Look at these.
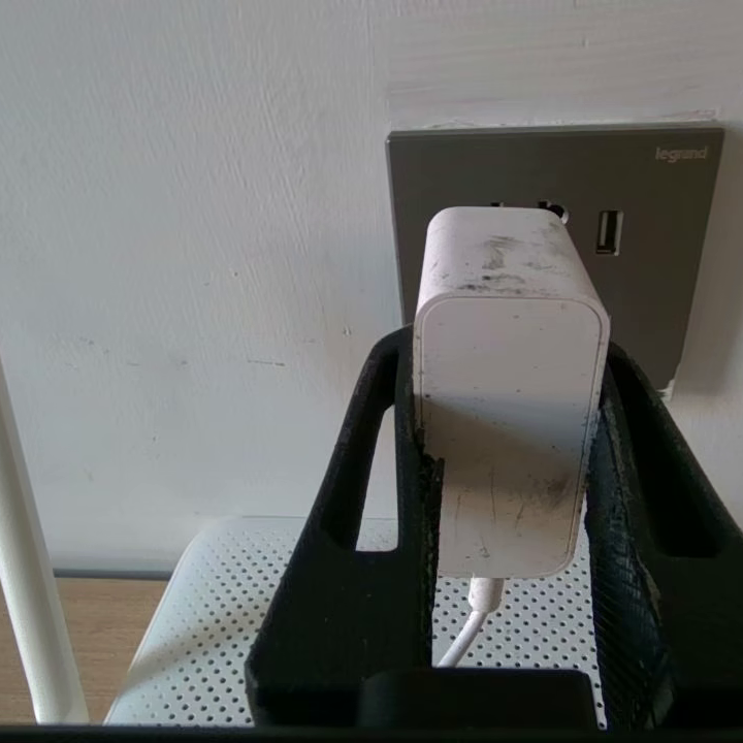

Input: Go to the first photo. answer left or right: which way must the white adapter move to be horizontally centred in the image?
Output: Left
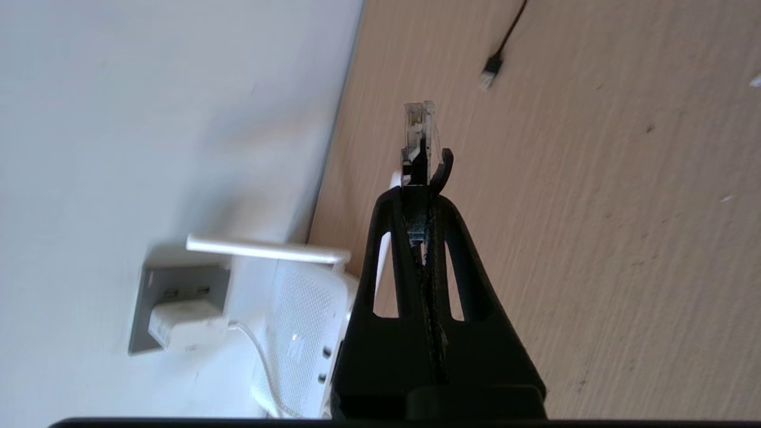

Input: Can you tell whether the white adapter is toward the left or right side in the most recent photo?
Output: Left
